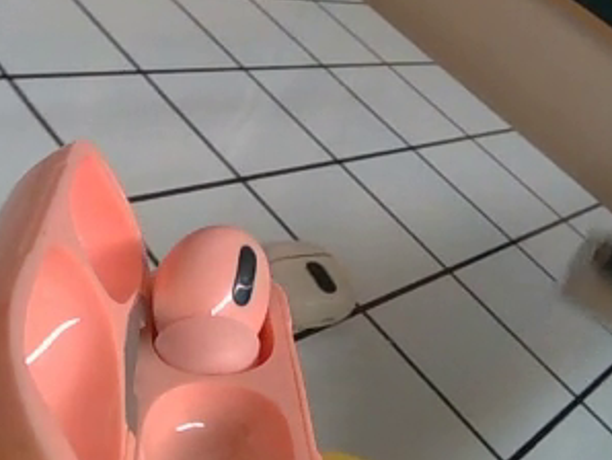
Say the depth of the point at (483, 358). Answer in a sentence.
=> From the viewpoint of this photo, the point at (483, 358) is 459mm away.
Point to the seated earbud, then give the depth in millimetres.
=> (212, 300), 96mm
